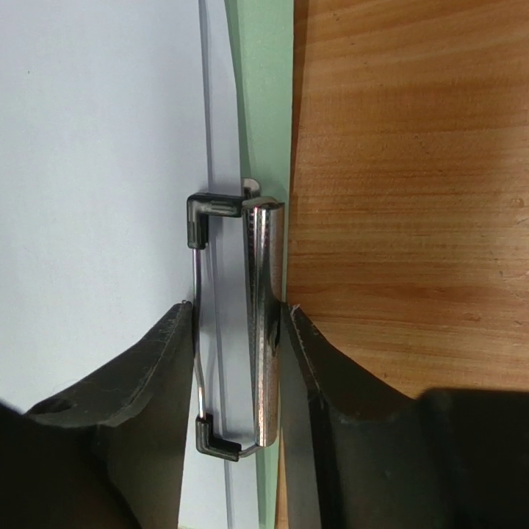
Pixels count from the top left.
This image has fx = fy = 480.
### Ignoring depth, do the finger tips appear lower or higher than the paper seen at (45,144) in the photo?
Lower

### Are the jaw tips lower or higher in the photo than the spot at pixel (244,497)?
Higher

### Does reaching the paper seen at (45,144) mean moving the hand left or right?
Left

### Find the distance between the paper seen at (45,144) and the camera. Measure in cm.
15.6 centimeters

